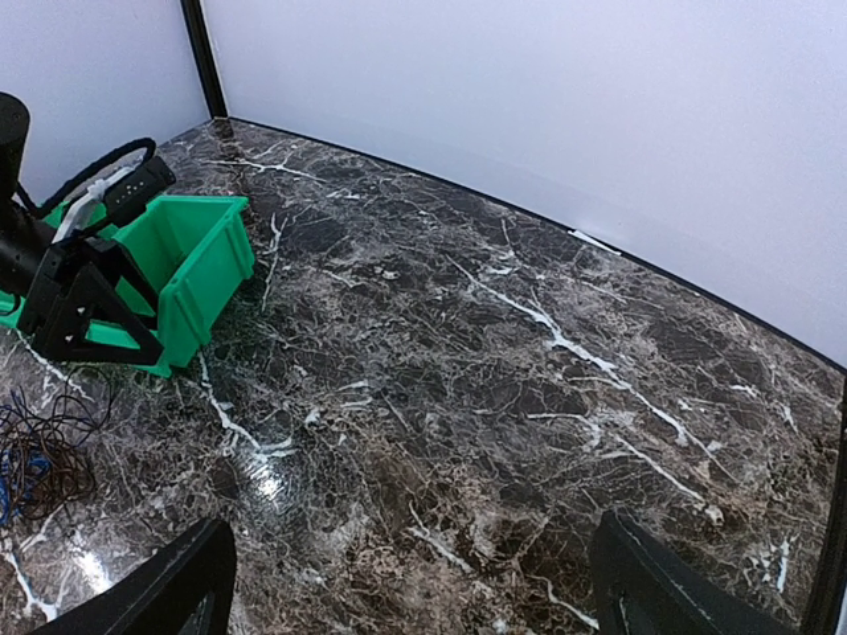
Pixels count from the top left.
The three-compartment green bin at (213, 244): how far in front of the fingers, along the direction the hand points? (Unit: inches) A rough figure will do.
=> 11 inches
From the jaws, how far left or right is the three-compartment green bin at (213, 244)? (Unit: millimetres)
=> left by 164 millimetres
